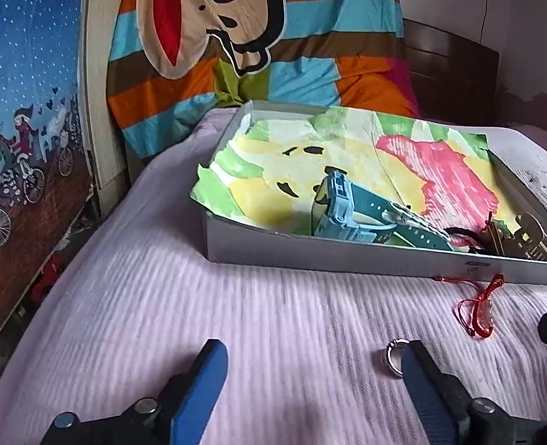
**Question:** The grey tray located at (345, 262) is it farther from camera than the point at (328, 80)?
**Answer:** No

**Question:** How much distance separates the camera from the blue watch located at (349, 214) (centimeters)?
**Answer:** About 18.2 centimeters

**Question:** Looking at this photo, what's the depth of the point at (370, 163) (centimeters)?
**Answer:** About 32.0 centimeters

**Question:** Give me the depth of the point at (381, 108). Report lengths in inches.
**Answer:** About 42.7 inches

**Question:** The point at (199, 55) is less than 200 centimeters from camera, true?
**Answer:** Yes

